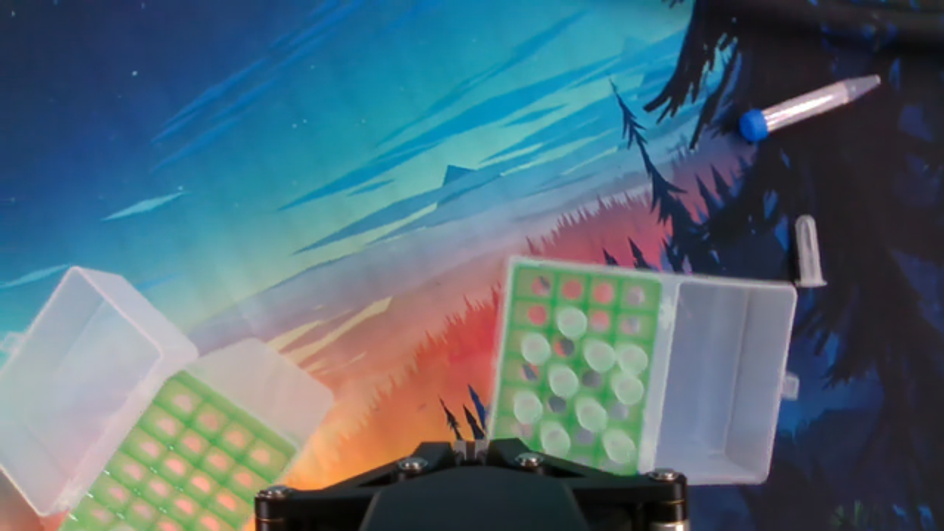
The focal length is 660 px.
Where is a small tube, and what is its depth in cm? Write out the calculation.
Position in the image: (761, 123)
Edge pixels: (740, 131), (872, 75)
Size in the image = √((872 - 740)² + (131 - 75)²) = 143 px
Real size ≈ 10.7 cm
Depth = focal length · real size / size in the image = 660 · 10.7 / 143 = 49.4 cm
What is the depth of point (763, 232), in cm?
50.6
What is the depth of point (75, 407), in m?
0.509
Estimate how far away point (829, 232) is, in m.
0.507
